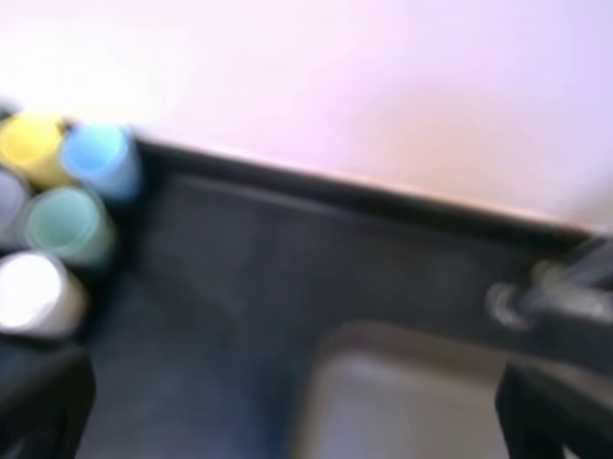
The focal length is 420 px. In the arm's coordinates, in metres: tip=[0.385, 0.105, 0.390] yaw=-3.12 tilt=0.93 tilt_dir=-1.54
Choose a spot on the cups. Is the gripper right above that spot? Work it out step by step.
Cups: pixel (21, 291)
Going straight down, the gripper lands at: (303, 411)
Gap right in the image ≈ -0.275 m
Gap up in the image ≈ 0.098 m
Image right, in the arm's axes = (cos(yaw), sin(yaw)) = (cos(-3.12), sin(-3.12)) = (-1.000, -0.022)
Image up, in the arm's axes = (-sin(yaw), cos(yaw)) = (0.022, -1.000)
Move = gap right · image right + gap up · image up = -0.275 · (-1.000, -0.022) + 0.098 · (0.022, -1.000) = (0.277, -0.092) m
Goal = tip + move = (0.385, 0.105) + (0.277, -0.092) = (0.662, 0.013) m
Distance to move = √(0.277² + (-0.092)²) = 0.292 m
Lined up (within 0.02 m)? 0.292 ≥ 0.02, so no
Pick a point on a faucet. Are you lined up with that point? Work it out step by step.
Faucet: pixel (582, 300)
Going straight down, the gripper lands at: (303, 411)
Gap right in the image ≈ 0.287 m
Gap up in the image ≈ 0.111 m
Image right, in the arm's axes = (cos(yaw), sin(yaw)) = (cos(-3.12), sin(-3.12)) = (-1.000, -0.022)
Image up, in the arm's axes = (-sin(yaw), cos(yaw)) = (0.022, -1.000)
Move = gap right · image right + gap up · image up = 0.287 · (-1.000, -0.022) + 0.111 · (0.022, -1.000) = (-0.285, -0.117) m
Goal = tip + move = (0.385, 0.105) + (-0.285, -0.117) = (0.100, -0.012) m
Distance to move = √((-0.285)² + (-0.117)²) = 0.308 m
Lined up (within 0.02 m)? 0.308 ≥ 0.02, so no
